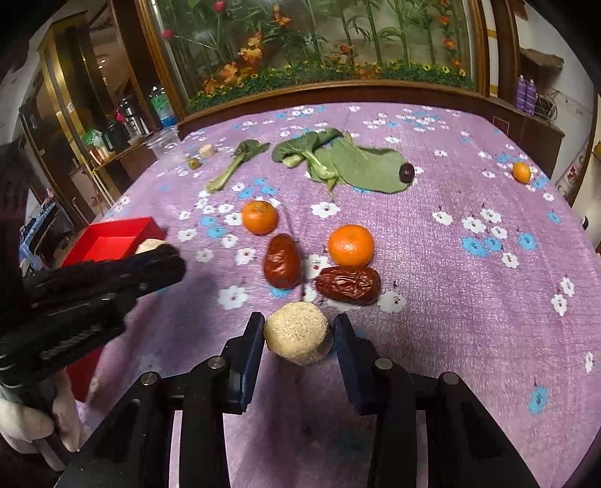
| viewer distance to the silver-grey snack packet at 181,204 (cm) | not found |
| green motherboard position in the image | no green motherboard visible |
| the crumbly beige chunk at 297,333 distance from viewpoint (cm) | 10.6 |
